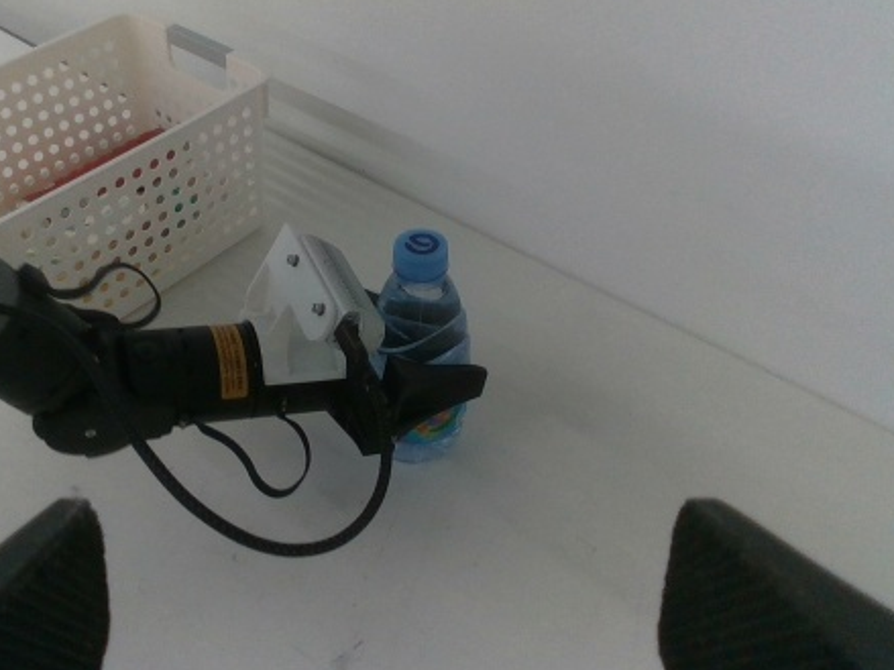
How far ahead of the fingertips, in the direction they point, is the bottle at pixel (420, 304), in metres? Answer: 0.381 metres more.
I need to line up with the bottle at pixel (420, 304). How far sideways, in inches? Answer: My estimate is 1.5 inches to the right.
